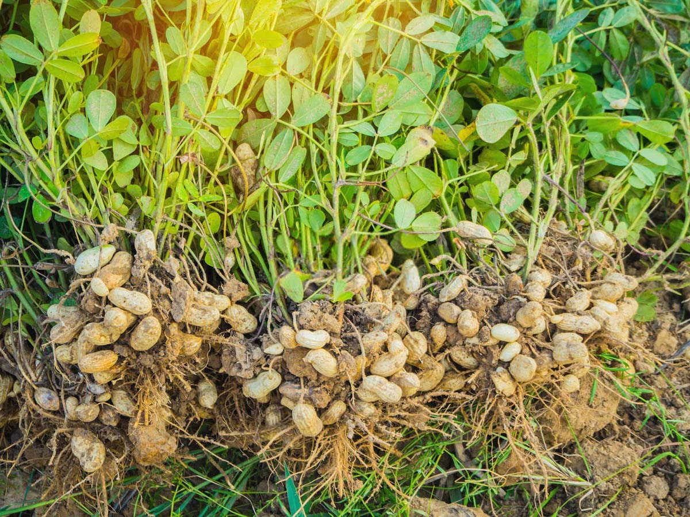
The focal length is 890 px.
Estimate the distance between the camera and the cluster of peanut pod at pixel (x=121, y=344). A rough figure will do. About 60 centimeters
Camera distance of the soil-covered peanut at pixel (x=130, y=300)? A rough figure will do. About 59 centimeters
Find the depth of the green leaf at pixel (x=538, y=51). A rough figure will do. About 63 centimeters
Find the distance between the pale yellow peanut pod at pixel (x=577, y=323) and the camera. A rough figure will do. About 63 centimeters
